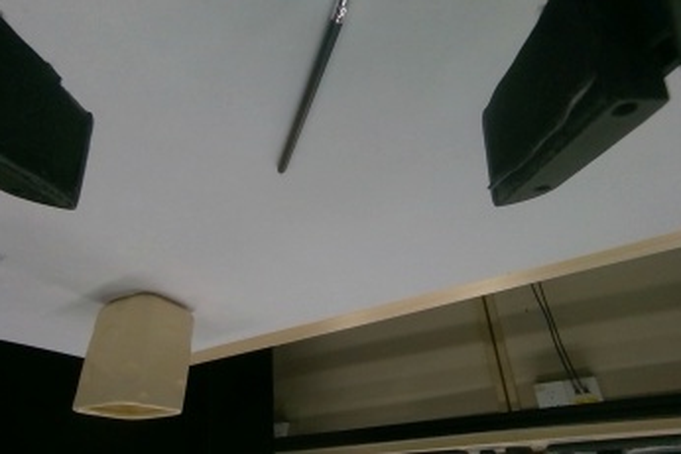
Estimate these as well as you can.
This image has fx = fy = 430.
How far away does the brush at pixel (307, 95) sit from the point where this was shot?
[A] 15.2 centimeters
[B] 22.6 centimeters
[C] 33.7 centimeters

B

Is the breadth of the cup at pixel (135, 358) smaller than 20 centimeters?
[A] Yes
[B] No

A

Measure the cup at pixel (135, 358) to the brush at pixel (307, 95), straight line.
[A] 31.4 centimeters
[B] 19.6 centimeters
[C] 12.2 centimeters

A

